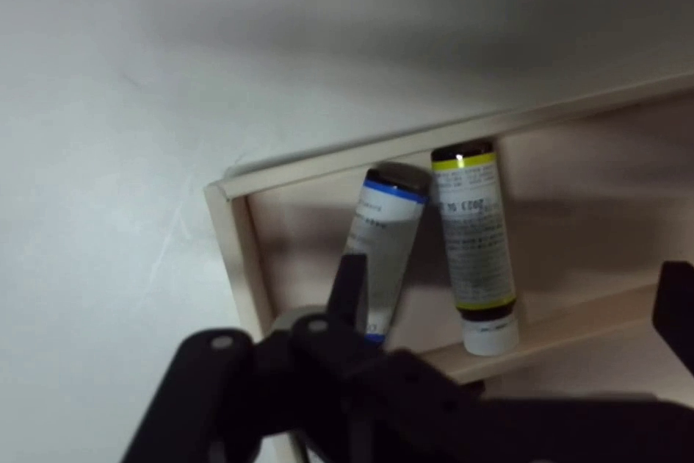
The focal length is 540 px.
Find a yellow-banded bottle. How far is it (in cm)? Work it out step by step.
Location: (476, 235)
Edge pixels: (461, 144), (492, 355)
Size in the image = √((492 − 461)² + (355 − 144)²) = 213 px
Physical size ≈ 8.0 cm
Depth = focal length × physical size / size in the image = 540 × 8.0 / 213 = 20.3 cm
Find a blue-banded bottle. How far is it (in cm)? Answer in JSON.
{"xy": [390, 235], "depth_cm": 18.8}
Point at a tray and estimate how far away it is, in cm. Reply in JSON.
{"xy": [353, 158], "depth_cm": 19.3}
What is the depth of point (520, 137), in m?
0.211
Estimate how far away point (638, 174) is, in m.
0.221
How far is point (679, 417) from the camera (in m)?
0.092
